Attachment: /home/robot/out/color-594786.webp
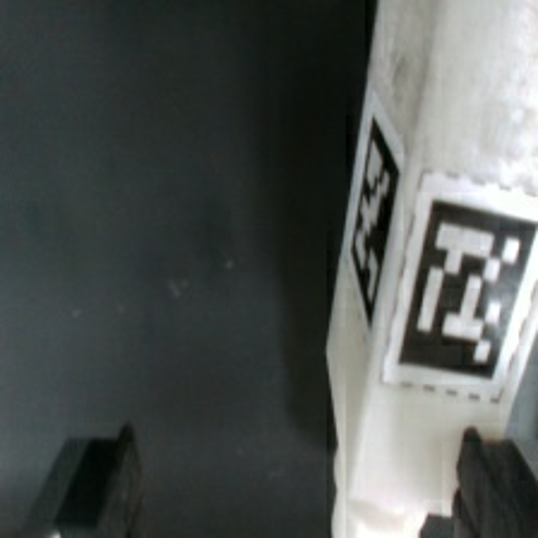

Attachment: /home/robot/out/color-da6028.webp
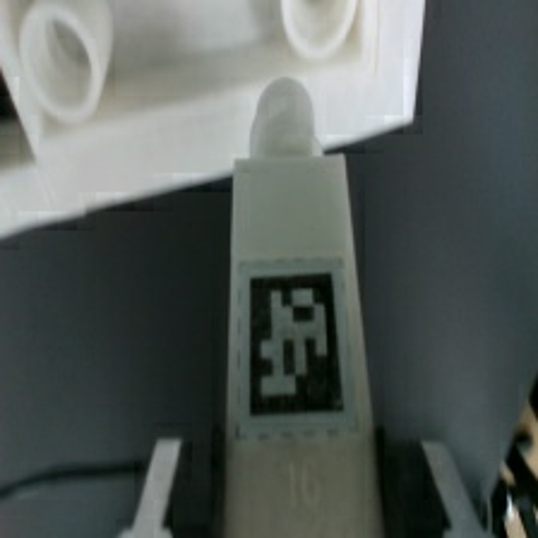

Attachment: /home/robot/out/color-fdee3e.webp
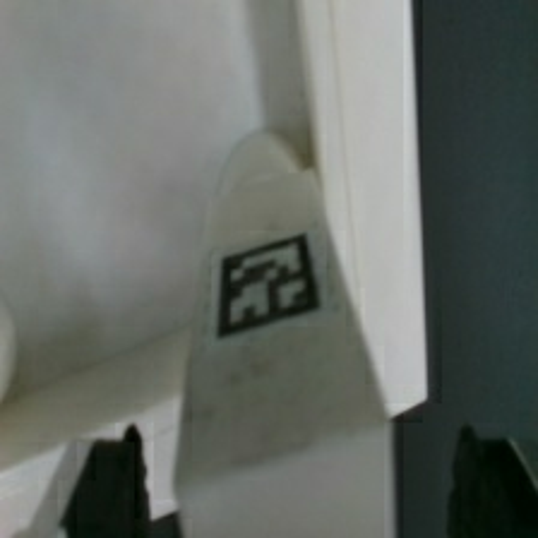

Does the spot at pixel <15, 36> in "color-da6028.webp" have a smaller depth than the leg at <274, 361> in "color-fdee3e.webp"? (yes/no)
No.
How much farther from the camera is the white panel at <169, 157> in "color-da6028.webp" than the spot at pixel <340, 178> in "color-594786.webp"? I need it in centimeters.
9.9 cm.
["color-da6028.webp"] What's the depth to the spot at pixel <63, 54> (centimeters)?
~18.4 cm.
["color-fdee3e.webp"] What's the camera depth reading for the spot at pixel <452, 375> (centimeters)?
~17.0 cm.
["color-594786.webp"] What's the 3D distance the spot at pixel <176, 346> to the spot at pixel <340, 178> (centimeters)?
~5.2 cm.
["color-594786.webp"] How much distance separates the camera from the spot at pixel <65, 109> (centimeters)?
~8.8 cm.
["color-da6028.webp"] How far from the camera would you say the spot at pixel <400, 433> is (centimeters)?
~37.0 cm.
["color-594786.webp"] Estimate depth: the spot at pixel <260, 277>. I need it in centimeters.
~10.2 cm.
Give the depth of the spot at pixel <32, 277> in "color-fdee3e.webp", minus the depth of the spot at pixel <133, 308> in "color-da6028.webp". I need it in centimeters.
-13.1 cm.
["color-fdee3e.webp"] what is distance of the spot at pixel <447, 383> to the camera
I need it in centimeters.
~17.1 cm.
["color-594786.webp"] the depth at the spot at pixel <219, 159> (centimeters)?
~9.2 cm.
